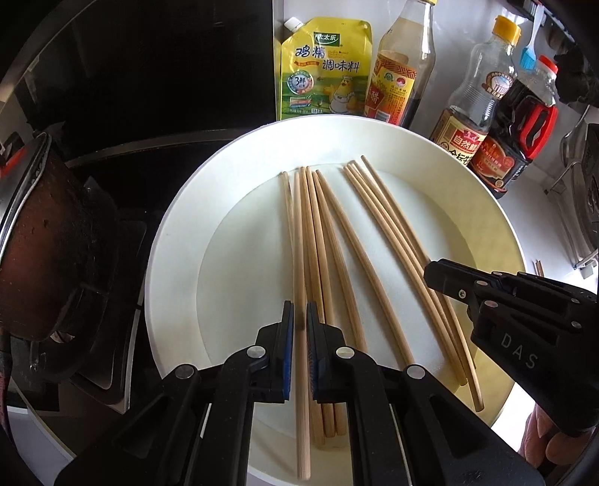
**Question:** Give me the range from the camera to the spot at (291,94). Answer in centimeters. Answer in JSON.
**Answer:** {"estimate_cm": 27.3}

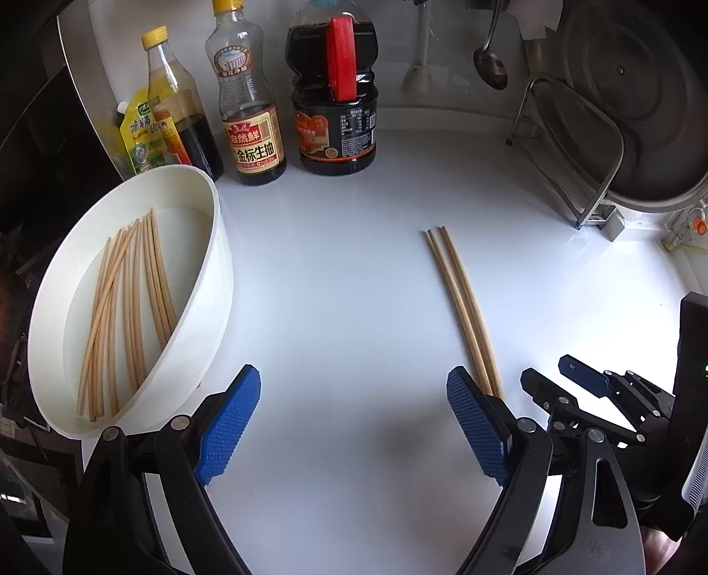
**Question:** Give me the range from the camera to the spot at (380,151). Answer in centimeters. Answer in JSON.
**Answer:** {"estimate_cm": 34.8}

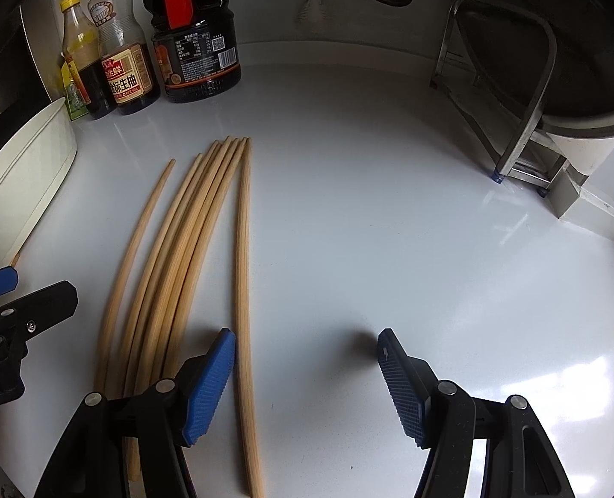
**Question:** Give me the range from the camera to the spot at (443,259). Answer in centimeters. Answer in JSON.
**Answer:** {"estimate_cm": 14.6}

